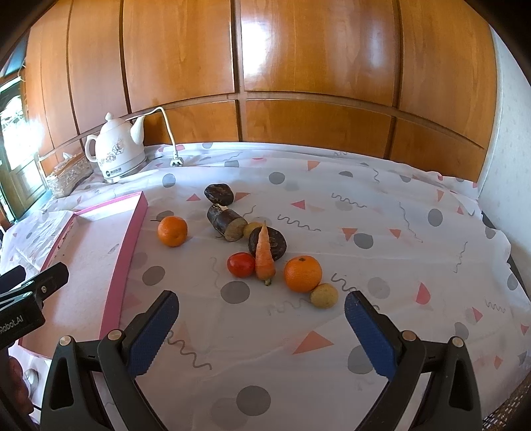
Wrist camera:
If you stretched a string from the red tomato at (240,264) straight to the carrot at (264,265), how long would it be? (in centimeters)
It comes to 2.5 cm.
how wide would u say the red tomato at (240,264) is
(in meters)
About 0.029 m.
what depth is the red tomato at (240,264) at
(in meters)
Maybe 0.208 m.
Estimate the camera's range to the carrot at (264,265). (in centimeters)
Depth: 20.4 cm.
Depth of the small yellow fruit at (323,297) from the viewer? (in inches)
It's about 7.0 in away.
